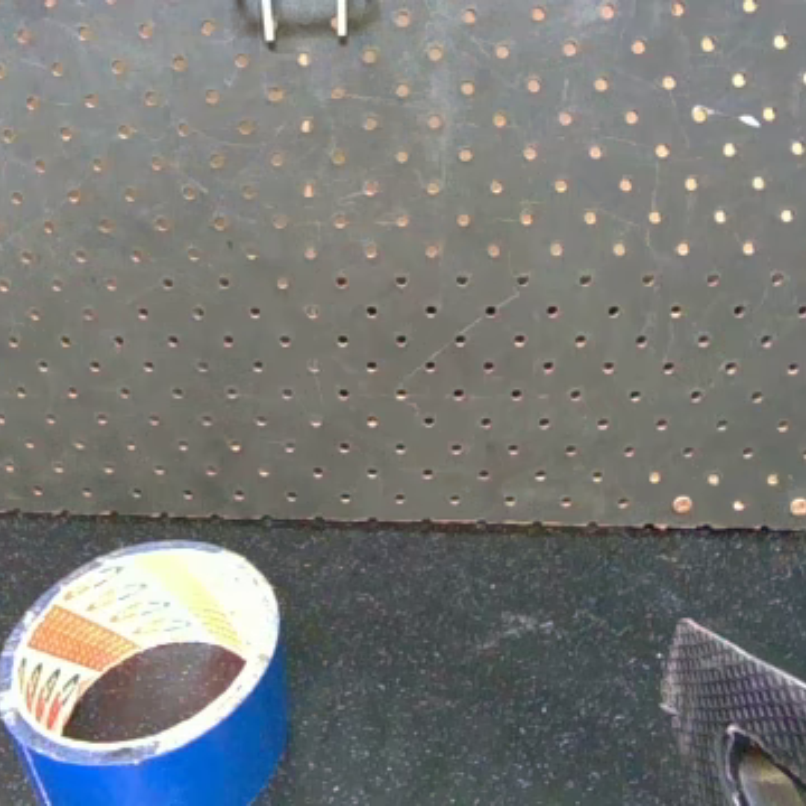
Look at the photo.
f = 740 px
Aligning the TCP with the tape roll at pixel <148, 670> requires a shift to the left.
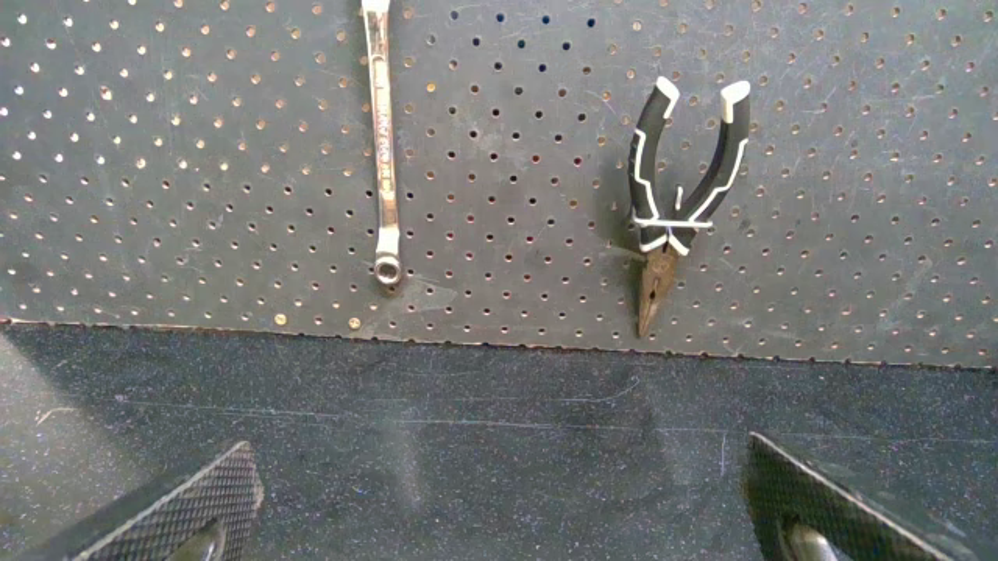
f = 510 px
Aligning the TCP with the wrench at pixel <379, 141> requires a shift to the left.
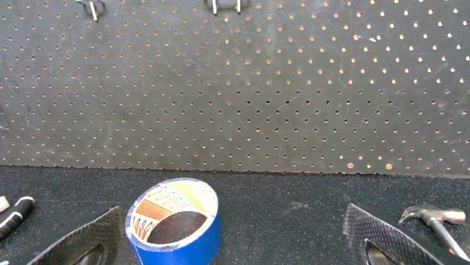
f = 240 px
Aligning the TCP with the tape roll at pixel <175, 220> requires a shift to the left.
